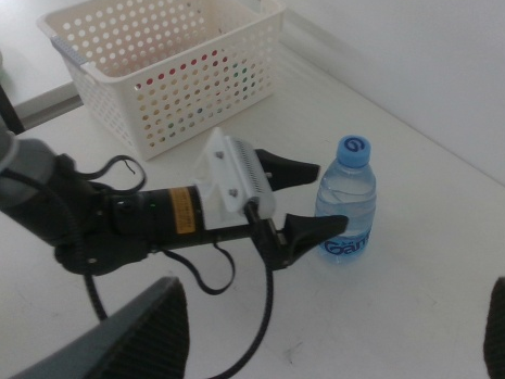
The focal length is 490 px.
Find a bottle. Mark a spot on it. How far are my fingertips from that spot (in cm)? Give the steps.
Where the fingertips would meet: at (335, 318), depth ≈ 11.9 cm
Bottle: at (346, 196), depth ≈ 47.9 cm
Ahead = object depth - fingertip depth = 47.9 - 11.9 = 36.0 cm
Right of the fingertips ≈ 3.4 cm
Down from the fingertips ≈ -2.2 cm
Total distance = sqrt(ahead^2 + right^2 + down^2) = sqrt(36.0^2 + 3.4^2 + (-2.2)^2) = 36.2 cm
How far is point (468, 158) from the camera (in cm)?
68.0
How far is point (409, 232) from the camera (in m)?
0.597
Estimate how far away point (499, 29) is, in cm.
54.8
